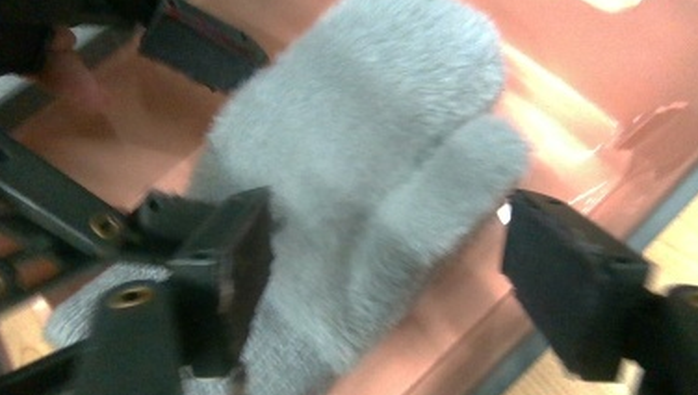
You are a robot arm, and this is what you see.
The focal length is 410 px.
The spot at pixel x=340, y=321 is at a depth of 141 mm.
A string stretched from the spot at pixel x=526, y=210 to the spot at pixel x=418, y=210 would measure 57 mm.
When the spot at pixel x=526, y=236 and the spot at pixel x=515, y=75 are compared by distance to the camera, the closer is the spot at pixel x=526, y=236.
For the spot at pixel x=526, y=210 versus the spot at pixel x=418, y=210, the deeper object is the spot at pixel x=418, y=210.
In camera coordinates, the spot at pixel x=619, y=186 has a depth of 190 mm.
